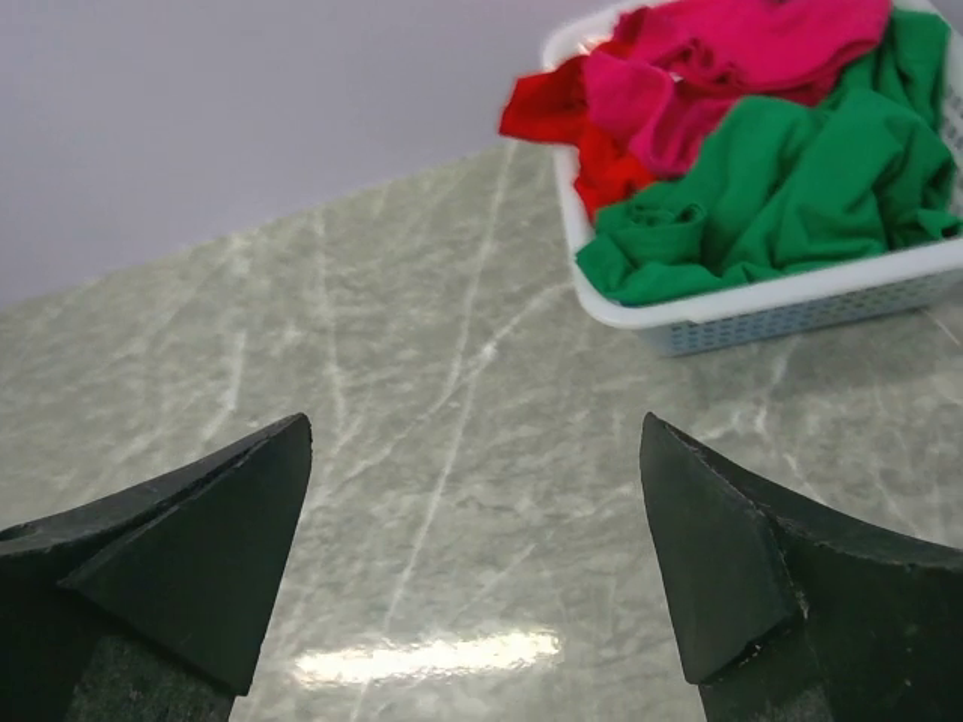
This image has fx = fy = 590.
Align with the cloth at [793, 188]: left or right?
I'm going with right.
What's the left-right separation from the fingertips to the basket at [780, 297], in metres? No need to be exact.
0.16 m right to line up with the basket at [780, 297].
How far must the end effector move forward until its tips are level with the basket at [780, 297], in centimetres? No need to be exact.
Roughly 15 cm.
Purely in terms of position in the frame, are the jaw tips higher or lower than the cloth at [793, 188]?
The jaw tips are lower in the frame.
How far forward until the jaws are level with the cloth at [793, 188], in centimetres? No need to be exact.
21 cm.
